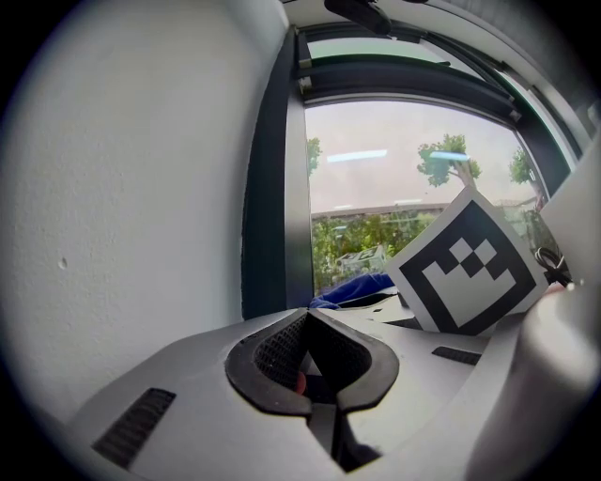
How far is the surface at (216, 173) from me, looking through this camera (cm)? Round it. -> 10 centimetres
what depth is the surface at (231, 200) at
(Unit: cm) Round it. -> 12 centimetres
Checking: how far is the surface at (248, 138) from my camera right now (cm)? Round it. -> 14 centimetres
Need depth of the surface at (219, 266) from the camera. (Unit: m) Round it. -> 0.10 metres
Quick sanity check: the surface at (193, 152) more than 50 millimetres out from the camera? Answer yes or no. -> Yes
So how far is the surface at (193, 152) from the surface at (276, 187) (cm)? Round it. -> 8 centimetres
